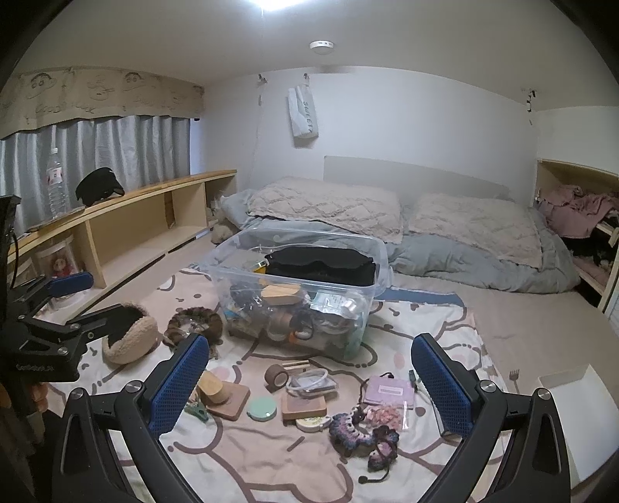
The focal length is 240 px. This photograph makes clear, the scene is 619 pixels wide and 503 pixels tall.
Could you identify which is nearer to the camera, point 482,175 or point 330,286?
point 330,286

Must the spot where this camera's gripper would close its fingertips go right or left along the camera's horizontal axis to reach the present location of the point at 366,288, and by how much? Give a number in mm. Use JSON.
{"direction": "right", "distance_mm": 89}

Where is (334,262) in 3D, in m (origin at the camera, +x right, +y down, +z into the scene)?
(0.051, -0.008, 0.541)

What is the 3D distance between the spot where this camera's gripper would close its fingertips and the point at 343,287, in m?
0.26

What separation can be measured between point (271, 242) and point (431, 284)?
0.58m

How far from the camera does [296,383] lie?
0.40 meters

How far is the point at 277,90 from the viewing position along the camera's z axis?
3.672ft

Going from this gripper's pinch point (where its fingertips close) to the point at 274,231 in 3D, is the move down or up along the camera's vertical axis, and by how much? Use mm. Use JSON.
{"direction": "up", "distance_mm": 133}

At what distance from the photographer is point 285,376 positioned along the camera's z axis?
412 mm

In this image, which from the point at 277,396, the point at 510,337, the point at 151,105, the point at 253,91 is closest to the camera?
the point at 277,396

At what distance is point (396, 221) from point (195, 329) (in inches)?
31.87

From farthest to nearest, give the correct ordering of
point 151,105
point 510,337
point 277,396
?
point 151,105, point 510,337, point 277,396

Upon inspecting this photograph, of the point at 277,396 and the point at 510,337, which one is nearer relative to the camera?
the point at 277,396

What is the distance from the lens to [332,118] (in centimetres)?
114.4

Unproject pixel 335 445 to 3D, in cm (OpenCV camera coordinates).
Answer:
(3.8, 28.3, 29.7)

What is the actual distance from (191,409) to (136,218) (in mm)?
1027

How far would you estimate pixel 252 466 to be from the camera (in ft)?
0.83

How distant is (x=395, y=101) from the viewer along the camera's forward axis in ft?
3.35

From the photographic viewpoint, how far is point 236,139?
129.7 cm

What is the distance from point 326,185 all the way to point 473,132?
942mm

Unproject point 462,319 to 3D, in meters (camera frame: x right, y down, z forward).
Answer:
(0.414, 0.147, 0.547)

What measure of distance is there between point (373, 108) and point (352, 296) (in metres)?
1.17

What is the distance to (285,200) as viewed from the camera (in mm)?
1007

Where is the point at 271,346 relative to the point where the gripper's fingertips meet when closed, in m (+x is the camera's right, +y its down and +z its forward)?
(-0.093, 0.150, 0.393)

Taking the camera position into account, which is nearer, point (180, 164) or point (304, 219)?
point (304, 219)

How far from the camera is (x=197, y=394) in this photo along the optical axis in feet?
1.19

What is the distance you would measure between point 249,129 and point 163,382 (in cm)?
151.0
